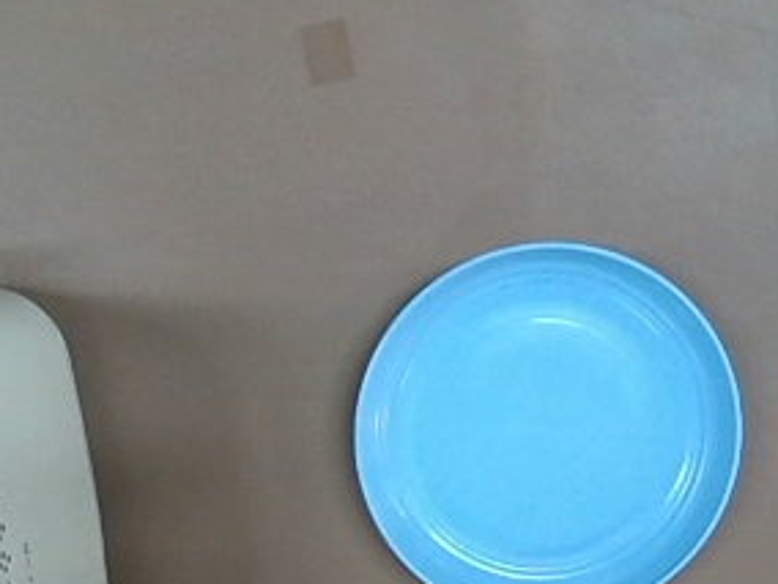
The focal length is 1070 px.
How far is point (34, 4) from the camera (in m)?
0.53
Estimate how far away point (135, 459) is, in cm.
57.1
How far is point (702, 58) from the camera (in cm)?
53.9
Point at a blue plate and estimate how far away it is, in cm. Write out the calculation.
Position in the image: (549, 407)
Opposite edges: (354, 434), (741, 434)
Size in the image = 741 − 354 = 387 px
Actual size ≈ 20.1 cm
Distance from the camera = focal length × actual size ÷ size in the image = 1070 × 20.1 ÷ 387 = 55.6 cm
